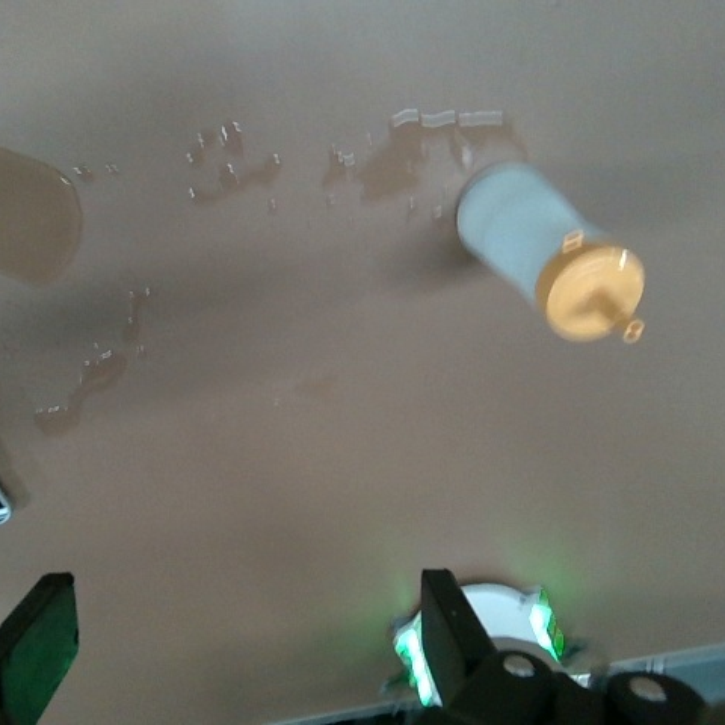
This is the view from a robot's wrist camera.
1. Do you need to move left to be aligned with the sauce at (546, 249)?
No
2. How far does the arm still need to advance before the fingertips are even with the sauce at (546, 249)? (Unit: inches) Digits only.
7.1
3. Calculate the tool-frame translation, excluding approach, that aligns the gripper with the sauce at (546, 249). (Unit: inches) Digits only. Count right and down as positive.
(6.3, -4.1)
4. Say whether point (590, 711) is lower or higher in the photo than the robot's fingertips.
Lower
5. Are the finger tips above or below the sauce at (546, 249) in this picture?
Below
